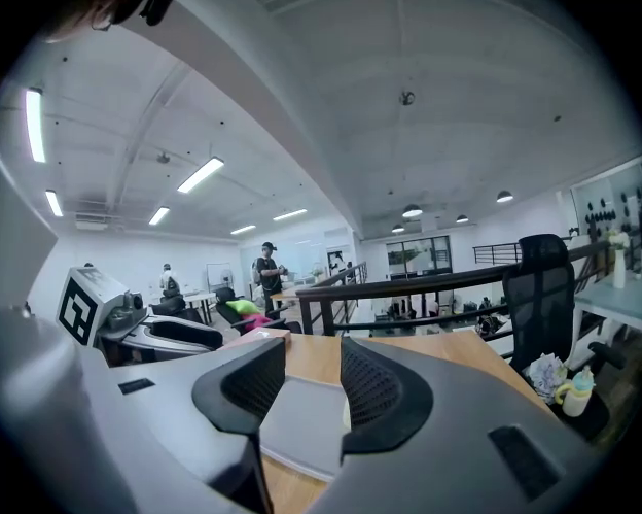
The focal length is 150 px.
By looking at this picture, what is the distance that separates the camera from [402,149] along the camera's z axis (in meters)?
3.052

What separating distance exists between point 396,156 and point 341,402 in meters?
4.523

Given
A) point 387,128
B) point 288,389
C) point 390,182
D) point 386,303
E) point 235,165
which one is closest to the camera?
point 288,389

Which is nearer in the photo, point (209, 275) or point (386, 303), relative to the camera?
point (209, 275)

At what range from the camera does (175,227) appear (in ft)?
13.685

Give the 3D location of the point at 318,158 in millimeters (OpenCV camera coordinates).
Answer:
(-20, -978, 1401)

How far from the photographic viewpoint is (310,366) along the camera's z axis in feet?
1.837

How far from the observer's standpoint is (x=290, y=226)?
6055mm

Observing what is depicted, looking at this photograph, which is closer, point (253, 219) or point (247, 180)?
point (247, 180)

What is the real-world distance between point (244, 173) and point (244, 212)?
8.287 feet

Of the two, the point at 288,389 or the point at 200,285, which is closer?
the point at 288,389

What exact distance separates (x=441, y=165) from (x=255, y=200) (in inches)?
234.36

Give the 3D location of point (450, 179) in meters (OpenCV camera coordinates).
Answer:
(4.438, -2.664, 4.208)

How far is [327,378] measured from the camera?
476 millimetres

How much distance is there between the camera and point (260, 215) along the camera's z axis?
6.213 metres

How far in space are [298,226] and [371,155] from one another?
142.80 inches

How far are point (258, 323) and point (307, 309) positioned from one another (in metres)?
0.733

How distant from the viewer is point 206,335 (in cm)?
18.2

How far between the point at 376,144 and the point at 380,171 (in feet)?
3.679

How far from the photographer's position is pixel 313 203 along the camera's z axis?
5745mm

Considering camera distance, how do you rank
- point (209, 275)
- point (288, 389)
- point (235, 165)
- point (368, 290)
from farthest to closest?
point (209, 275) > point (235, 165) > point (368, 290) > point (288, 389)

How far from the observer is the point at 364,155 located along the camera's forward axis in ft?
10.708

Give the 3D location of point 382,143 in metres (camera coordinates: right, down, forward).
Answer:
(1.346, -2.469, 2.877)
